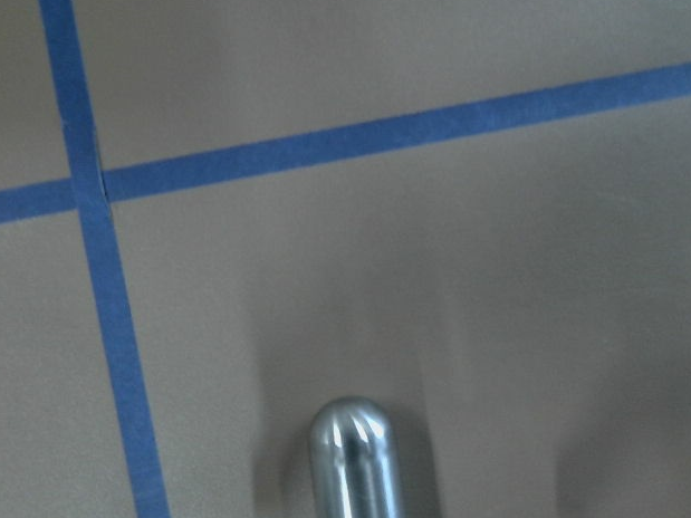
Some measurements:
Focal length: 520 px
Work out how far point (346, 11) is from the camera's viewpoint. 15.3 cm
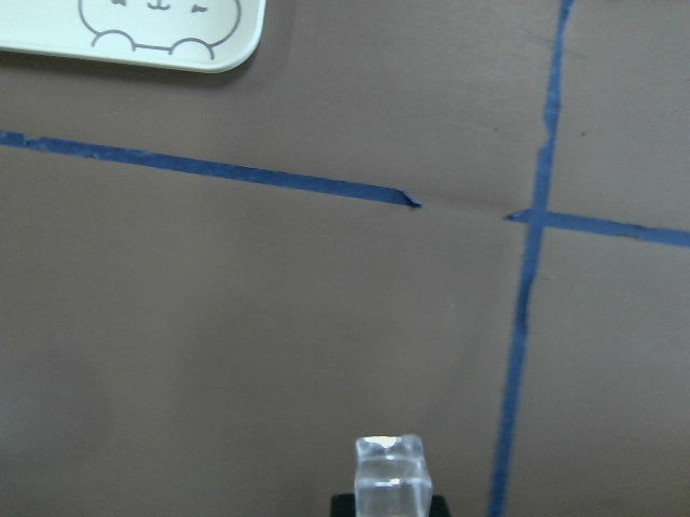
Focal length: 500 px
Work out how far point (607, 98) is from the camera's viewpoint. 31.7 cm
